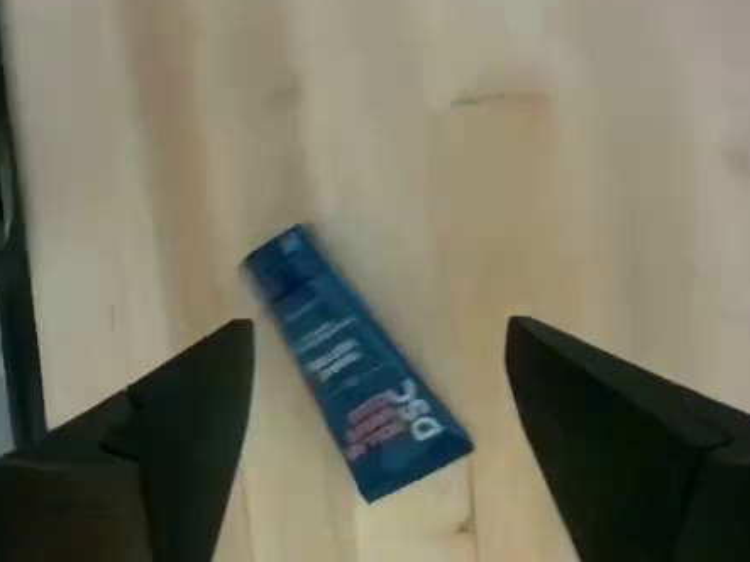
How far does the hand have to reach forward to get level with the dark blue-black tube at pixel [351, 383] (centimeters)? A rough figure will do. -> 7 centimetres
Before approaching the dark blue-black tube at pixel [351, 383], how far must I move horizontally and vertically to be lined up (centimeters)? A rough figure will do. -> 1 centimetre to the left, 5 centimetres down
